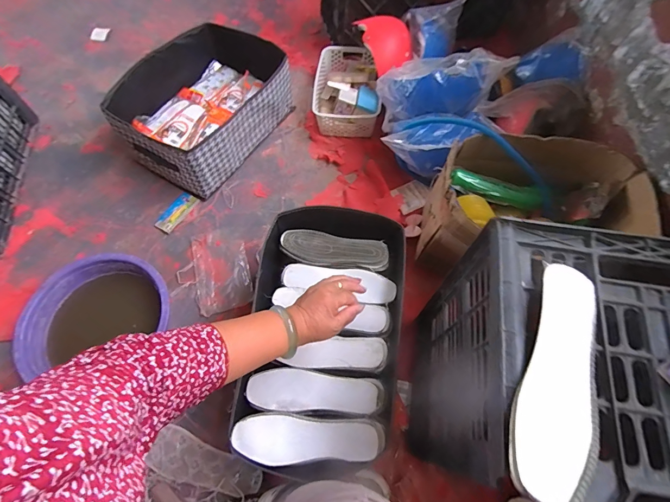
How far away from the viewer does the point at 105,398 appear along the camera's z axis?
29.4 cm

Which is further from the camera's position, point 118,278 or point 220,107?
point 220,107

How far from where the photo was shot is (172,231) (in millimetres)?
952

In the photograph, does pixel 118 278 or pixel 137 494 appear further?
pixel 118 278

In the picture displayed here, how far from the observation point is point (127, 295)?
34.60 inches

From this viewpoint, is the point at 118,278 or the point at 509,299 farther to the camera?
the point at 118,278

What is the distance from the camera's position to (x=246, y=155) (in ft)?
3.340

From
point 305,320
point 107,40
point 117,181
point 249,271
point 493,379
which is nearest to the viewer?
point 493,379

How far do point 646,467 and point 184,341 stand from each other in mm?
464

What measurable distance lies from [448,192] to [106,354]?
0.583 metres

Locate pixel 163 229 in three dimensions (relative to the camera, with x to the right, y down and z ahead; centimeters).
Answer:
(-45.2, -5.7, 95.5)

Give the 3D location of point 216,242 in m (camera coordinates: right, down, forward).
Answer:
(-0.302, -0.021, 0.922)

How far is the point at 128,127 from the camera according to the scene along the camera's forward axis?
0.883 meters

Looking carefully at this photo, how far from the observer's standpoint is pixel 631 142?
78.0 centimetres

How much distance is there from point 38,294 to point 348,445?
71.6 cm

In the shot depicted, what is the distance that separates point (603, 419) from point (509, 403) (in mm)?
90

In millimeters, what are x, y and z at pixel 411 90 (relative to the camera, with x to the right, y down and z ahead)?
(172, -364, 817)

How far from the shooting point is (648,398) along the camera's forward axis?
0.346 metres

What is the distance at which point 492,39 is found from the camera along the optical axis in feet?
4.307

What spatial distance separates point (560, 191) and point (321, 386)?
26.58 inches

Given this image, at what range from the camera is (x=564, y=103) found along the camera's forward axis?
2.904 ft

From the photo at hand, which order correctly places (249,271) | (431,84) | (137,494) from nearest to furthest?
(137,494) < (431,84) < (249,271)

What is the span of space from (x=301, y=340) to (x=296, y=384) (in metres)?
0.167
